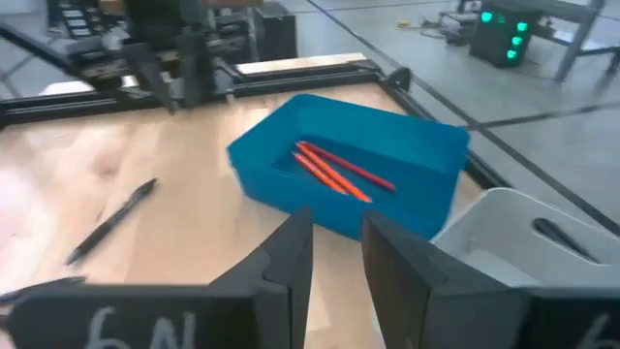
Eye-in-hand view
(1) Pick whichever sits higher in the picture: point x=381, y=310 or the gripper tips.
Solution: the gripper tips
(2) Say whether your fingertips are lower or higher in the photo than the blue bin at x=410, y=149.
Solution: lower
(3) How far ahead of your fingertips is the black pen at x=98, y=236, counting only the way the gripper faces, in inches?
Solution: 8.2 inches
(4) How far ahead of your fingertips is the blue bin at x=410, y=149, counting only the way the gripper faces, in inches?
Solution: 13.2 inches
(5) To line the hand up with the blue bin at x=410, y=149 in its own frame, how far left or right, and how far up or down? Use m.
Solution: right: 0.133 meters, down: 0.071 meters
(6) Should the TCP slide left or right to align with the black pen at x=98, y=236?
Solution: left
